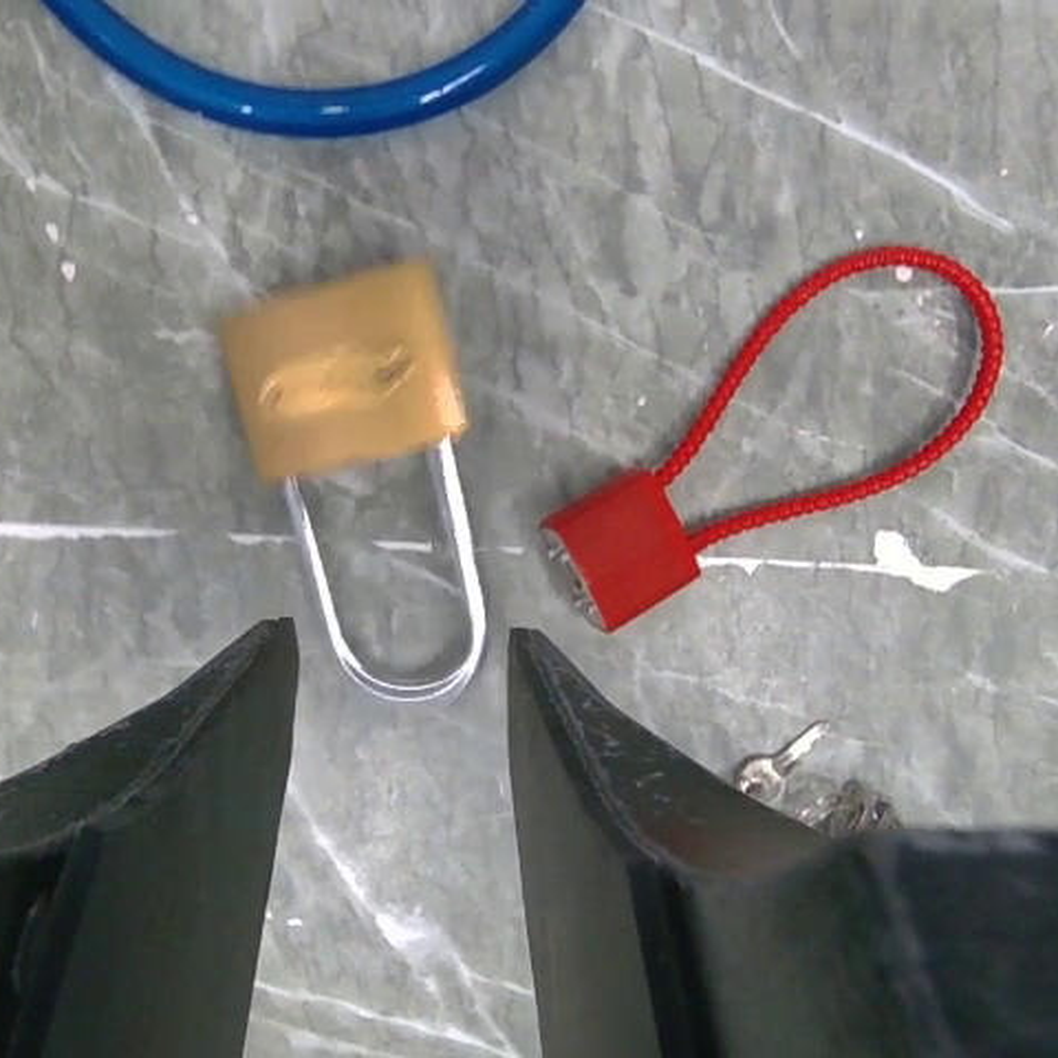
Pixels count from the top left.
Operator: After img = np.flipud(img), which side of the small silver key seen at (763, 770) is the brass padlock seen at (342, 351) on, left or right?
A) left B) right
Robot: A
Operator: In this photo, which way should my eyes move to go from the red block seen at (616, 534) to the brass padlock, left or right?
A) left B) right
Robot: A
Operator: Sweeping a ruler's edge bottom-to-top across the picture, which object does it meet first, the small silver key seen at (763, 770) or the brass padlock?
A) the brass padlock B) the small silver key
Robot: B
